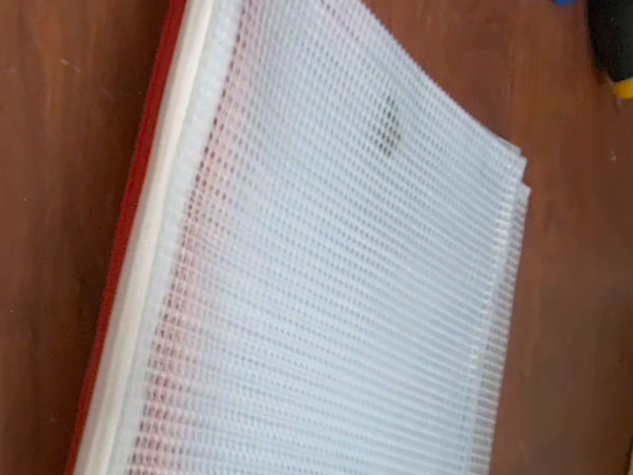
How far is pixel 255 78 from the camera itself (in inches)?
7.30

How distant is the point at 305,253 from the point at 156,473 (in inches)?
2.97

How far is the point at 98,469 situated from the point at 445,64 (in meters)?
0.191

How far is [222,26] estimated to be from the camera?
0.580 ft

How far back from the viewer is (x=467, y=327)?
26.2 centimetres

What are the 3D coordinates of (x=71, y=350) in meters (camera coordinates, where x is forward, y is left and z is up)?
(0.141, 0.058, -0.025)

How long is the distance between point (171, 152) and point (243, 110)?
0.094 ft

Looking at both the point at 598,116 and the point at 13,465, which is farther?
the point at 598,116

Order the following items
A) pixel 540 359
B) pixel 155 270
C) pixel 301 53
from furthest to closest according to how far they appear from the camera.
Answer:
pixel 540 359 → pixel 301 53 → pixel 155 270

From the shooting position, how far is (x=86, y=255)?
0.477 ft

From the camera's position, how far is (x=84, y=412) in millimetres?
139

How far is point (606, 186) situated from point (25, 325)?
12.09 inches

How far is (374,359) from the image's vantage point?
218mm

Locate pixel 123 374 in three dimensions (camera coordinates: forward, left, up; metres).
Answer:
(0.146, 0.046, -0.031)

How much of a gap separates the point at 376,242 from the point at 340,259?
19 millimetres

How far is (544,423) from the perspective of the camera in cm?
30.6

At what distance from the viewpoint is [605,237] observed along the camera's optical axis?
0.359 m

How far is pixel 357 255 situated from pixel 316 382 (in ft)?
0.136

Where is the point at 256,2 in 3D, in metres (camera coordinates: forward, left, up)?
(0.188, 0.019, 0.062)

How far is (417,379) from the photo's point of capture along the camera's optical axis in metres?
0.236

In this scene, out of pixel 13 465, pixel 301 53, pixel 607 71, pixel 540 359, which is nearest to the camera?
pixel 13 465

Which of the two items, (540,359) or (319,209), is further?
(540,359)

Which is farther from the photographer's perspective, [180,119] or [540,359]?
[540,359]
